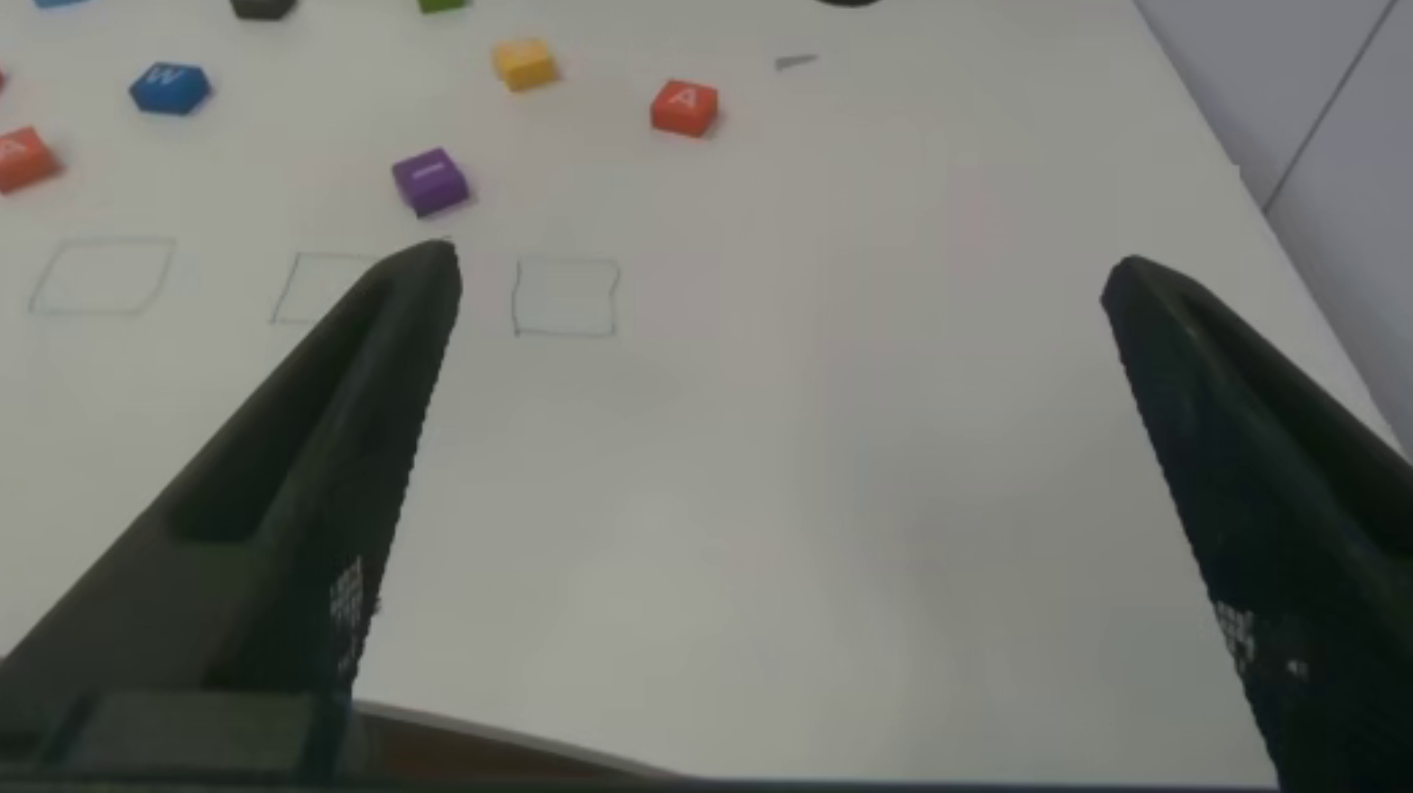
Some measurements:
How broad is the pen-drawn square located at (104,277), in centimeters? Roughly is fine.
Close to 6 cm.
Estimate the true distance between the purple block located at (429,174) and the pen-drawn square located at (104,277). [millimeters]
~163 mm
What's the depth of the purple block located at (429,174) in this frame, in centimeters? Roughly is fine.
Somewhere near 46 cm.
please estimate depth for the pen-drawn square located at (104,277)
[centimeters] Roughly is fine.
Estimated at 43 cm.
